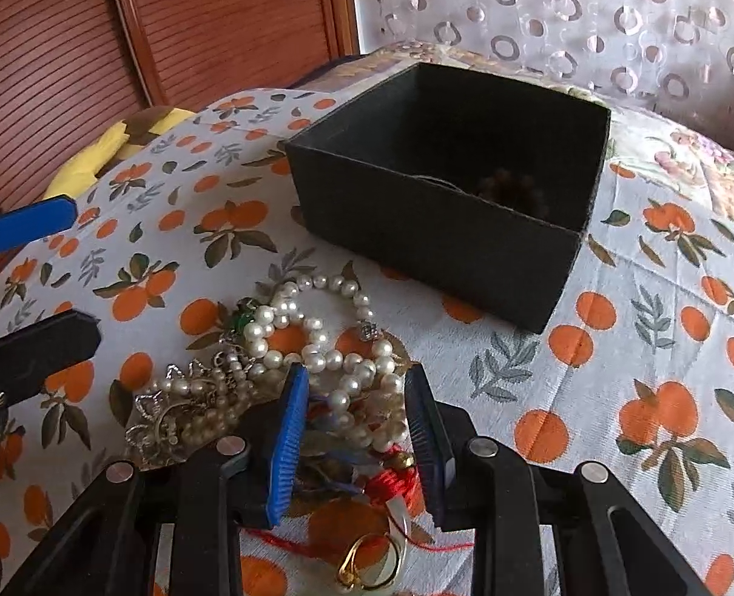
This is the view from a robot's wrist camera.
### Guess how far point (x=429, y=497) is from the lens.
It's roughly 7.5 centimeters from the lens.

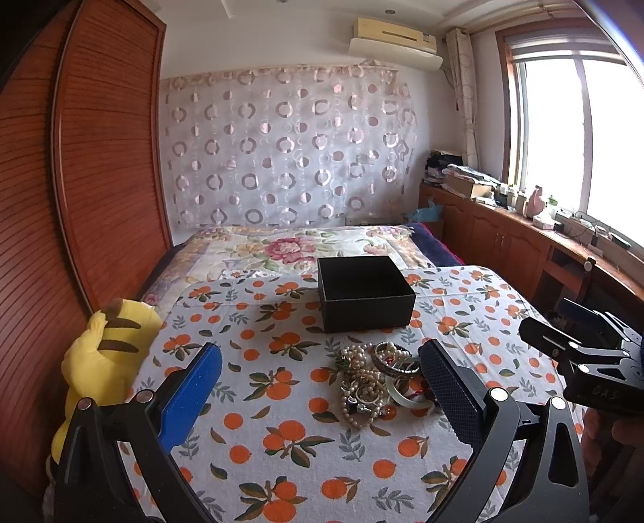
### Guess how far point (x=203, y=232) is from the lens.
It's roughly 138.0 centimeters from the lens.

